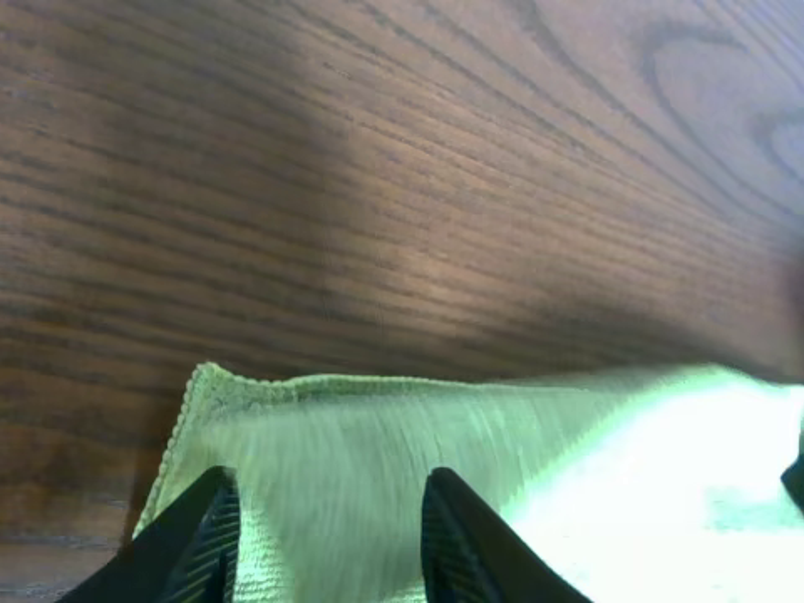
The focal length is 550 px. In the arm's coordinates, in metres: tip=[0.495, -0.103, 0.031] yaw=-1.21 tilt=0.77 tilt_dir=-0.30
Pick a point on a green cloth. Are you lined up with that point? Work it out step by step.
Green cloth: at (625, 461)
Where the gripper would land if lowered vertically: (250, 468)
Gap right in the image: about 0.141 m
Gap up in the image: about -0.009 m
Image right, in the arm's axes = (cos(yaw), sin(yaw)) = (cos(-1.21), sin(-1.21)) = (0.353, -0.936)
Image up, in the arm's axes = (-sin(yaw), cos(yaw)) = (0.936, 0.353)
Move = gap right * image right + gap up * image up = 0.141 * (0.353, -0.936) + (-0.009) * (0.936, 0.353) = (0.041, -0.135) m
Goal = tip + move = (0.495, -0.103) + (0.041, -0.135) = (0.536, -0.238) m
Length of the move = sqrt(0.041^2 + (-0.135)^2) = 0.141 m
Lined up (within 0.02 m)? 0.141 >= 0.02, so no
